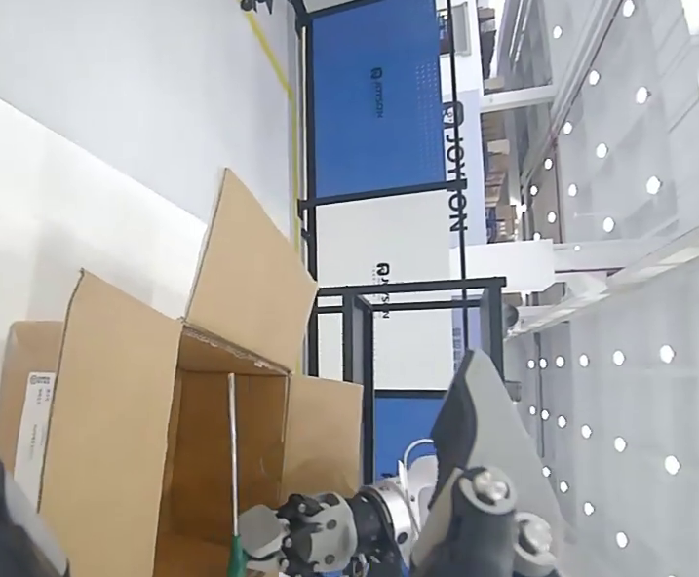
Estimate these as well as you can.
1. In the actual world, the box at pixel column 107, row 417 is how far from pixel column 531, row 395?
6.65 m.
2. I want to know how far the box at pixel column 107, row 417 is from the camera.
0.21 m.
3. How far into the scene is pixel column 531, row 395, counting from the camera?
6.30 m.
4. Looking at this photo, would you say pixel column 425, row 262 is nearer to the camera than pixel column 45, row 200? Answer yes or no.
No.
5. How far away from the viewer does pixel column 588, row 527 sit?
5.59 m.
